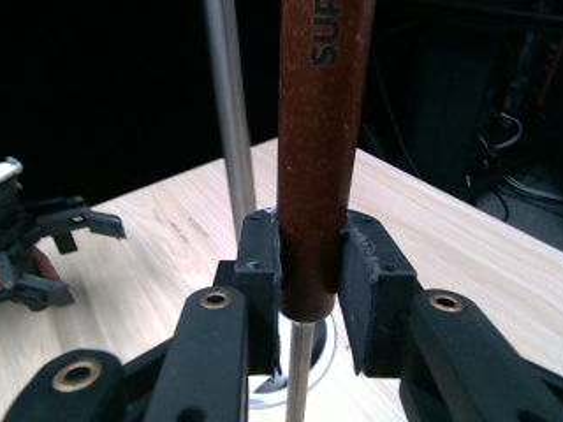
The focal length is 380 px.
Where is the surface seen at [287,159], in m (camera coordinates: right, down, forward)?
(0.001, -0.011, 0.085)

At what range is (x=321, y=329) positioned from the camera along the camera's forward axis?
0.37 meters

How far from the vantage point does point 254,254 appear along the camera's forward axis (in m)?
0.08

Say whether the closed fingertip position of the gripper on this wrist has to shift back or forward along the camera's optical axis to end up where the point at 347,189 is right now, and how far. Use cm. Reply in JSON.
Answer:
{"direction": "back", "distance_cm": 2.3}

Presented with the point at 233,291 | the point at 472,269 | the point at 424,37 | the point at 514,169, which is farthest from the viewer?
the point at 514,169

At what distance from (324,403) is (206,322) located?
29.5 cm

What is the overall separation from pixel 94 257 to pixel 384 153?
1.19 metres

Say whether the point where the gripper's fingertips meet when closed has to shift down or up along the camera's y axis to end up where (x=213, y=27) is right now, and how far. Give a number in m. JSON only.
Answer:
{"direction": "up", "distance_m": 0.101}

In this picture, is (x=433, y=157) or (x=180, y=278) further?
(x=433, y=157)

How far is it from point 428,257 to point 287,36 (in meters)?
0.41

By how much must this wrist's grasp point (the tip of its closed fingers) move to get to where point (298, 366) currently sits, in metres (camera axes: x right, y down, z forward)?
(0.000, 0.043, 0.015)

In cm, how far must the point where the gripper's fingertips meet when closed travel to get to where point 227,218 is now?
40.3

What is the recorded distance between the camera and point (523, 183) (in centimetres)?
158.0

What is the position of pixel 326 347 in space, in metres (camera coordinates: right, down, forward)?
(0.041, 0.126, 0.354)

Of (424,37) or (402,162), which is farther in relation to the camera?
(402,162)

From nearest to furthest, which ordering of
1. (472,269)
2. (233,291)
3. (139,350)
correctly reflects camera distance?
(233,291)
(139,350)
(472,269)

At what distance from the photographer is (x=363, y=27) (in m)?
0.07

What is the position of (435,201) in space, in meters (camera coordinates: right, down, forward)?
(0.206, -0.013, 0.519)

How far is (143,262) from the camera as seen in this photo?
1.489ft

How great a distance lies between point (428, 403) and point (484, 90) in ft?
4.16

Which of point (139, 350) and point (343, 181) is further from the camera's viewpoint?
point (139, 350)

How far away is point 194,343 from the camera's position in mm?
57

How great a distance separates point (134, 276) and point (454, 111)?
1.14 m

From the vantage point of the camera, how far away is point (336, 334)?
0.37 metres

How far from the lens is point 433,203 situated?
515 mm

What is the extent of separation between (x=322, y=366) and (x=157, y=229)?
282 mm

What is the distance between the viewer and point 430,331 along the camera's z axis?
0.06m
